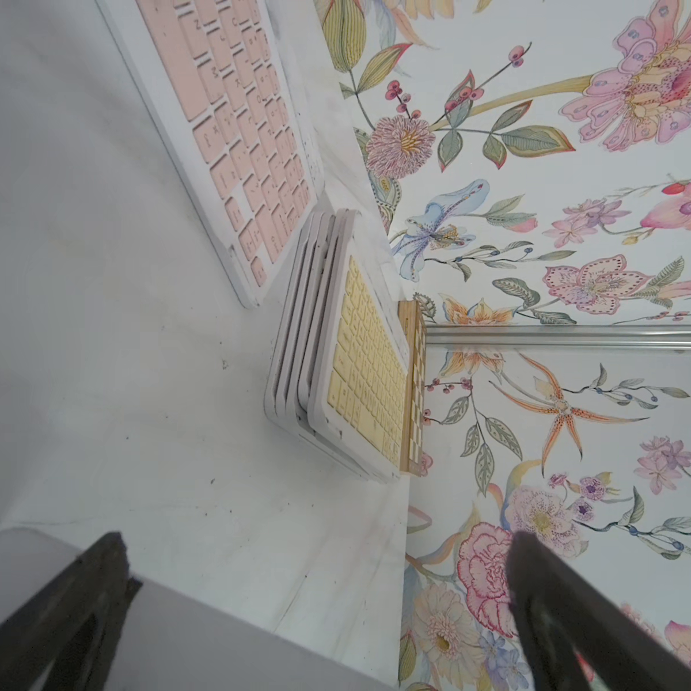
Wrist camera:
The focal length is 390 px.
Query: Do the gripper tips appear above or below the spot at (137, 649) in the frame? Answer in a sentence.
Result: The gripper tips appear above the spot at (137, 649) in the frame.
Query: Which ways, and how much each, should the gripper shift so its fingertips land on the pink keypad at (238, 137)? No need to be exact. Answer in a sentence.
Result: In gripper coordinates, the offset from the fingertips to the pink keypad at (238, 137) is 42 mm to the left, 84 mm up and 158 mm forward.
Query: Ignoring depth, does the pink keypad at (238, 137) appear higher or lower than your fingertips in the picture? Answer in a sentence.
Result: In the picture, the pink keypad at (238, 137) appears higher than the fingertips.
